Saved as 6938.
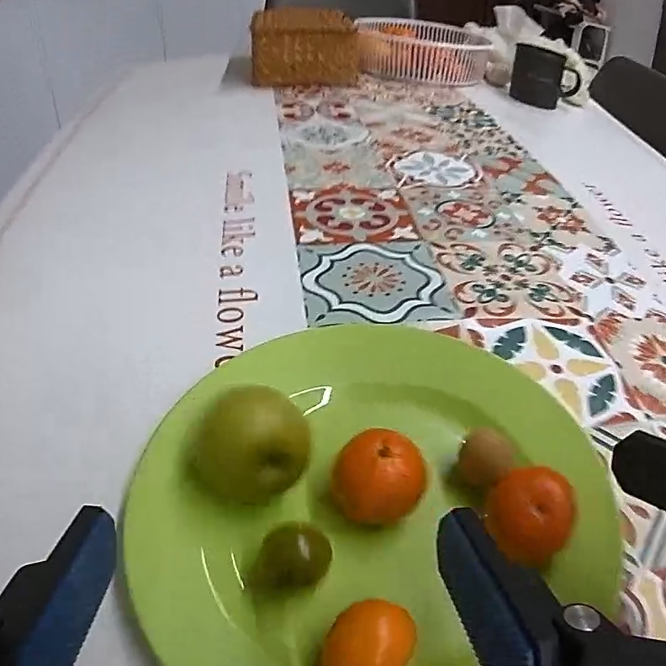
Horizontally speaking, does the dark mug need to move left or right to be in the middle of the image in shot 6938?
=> Left
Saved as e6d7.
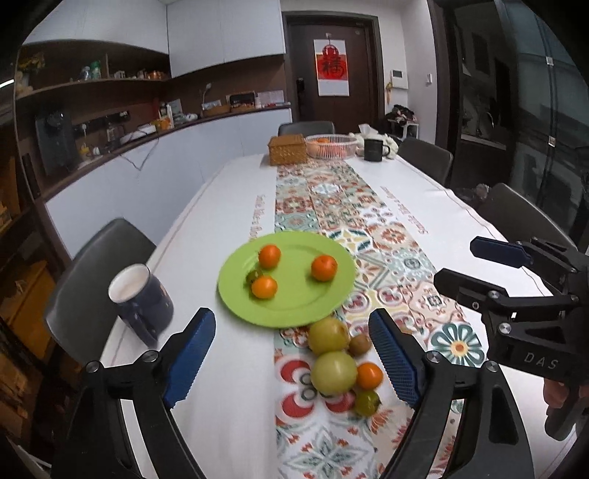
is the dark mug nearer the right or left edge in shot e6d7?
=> Left
